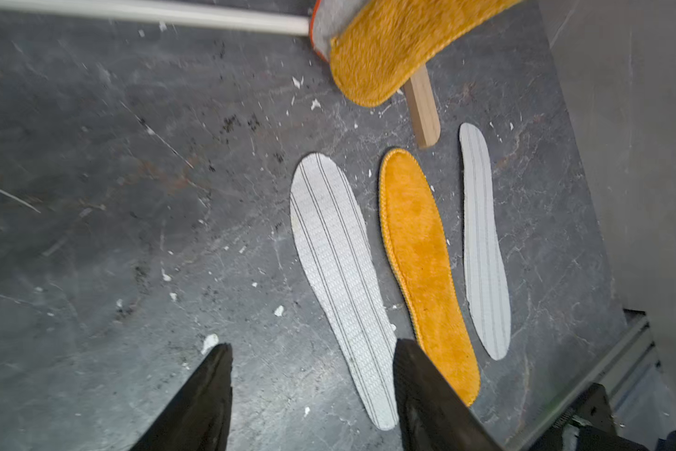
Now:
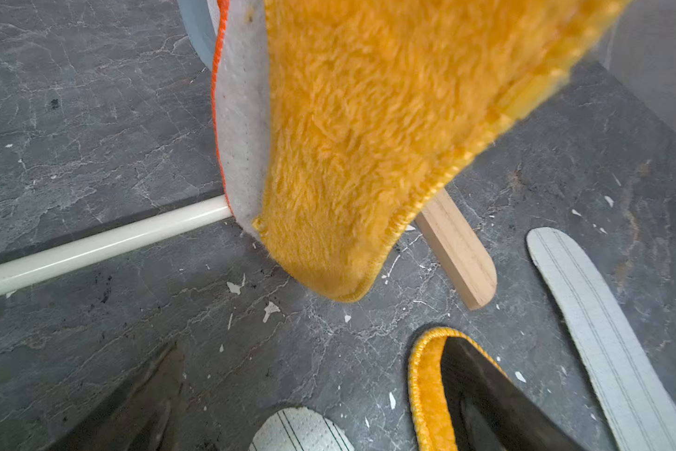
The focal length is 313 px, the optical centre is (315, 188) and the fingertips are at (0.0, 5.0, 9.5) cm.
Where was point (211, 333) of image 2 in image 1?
[282, 102]
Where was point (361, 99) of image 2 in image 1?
out of view
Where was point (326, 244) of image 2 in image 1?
[382, 59]
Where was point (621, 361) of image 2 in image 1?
[481, 199]
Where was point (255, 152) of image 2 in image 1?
out of view
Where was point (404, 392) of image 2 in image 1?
[377, 171]
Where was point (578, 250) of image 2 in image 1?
[484, 143]
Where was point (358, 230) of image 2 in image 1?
[412, 50]
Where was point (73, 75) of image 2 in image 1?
out of view
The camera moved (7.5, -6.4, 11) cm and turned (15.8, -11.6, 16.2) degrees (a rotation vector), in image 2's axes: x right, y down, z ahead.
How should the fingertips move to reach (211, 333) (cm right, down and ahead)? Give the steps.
In image 1: (282, 102)
Lens distortion: small, but non-square pixels can throw off triangulation
Depth by eye ≈ 16.7 cm
Right of the camera ≈ -5.5 cm
Down from the camera ≈ 7.3 cm
Offset = (right, down, depth) − fingertips = (-5.5, 7.3, 16.7) − (0.0, 5.0, 9.5) = (-5.5, 2.3, 7.2) cm
Between the fingers? no
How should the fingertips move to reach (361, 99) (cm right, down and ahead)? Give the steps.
In image 1: out of view, so can't triangulate
Depth by eye ≈ 7.8 cm
Right of the camera = (x − centre x) × depth ÷ focal length = (361 − 315) × 7.8 ÷ 313 = 1.1 cm
Down from the camera = (y − centre y) × depth ÷ focal length = (99 − 188) × 7.8 ÷ 313 = -2.2 cm
Offset = (right, down, depth) − fingertips = (1.1, -2.2, 7.8) − (0.0, 5.0, 9.5) = (1.1, -7.2, -1.7) cm
Between the fingers? no
